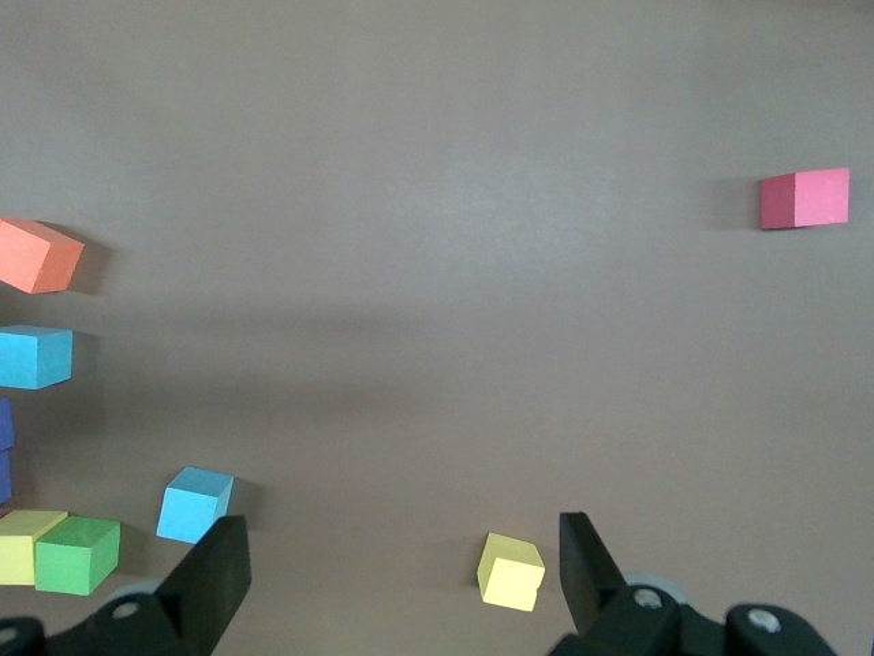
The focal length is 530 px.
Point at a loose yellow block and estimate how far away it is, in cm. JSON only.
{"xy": [510, 573], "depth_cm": 62.4}
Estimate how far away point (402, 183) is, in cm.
61.4
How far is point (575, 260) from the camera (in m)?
0.634
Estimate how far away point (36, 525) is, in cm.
61.1
